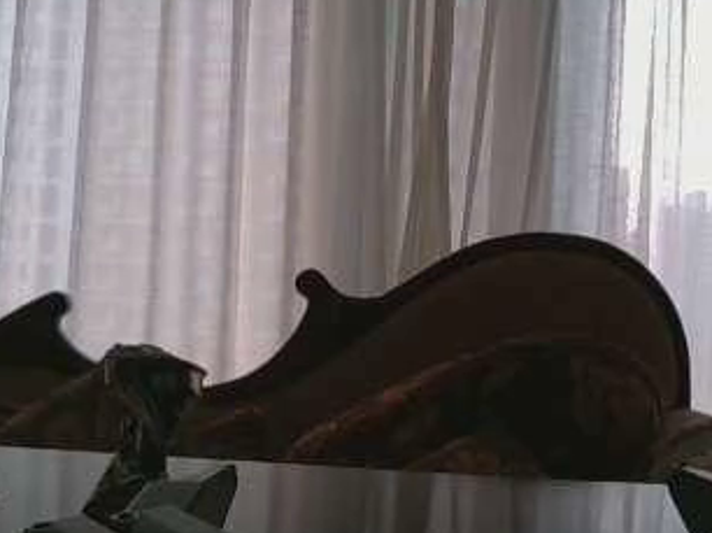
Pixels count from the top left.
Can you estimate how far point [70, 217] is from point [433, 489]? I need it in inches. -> about 85.4 inches
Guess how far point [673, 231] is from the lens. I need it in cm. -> about 250.0 centimetres
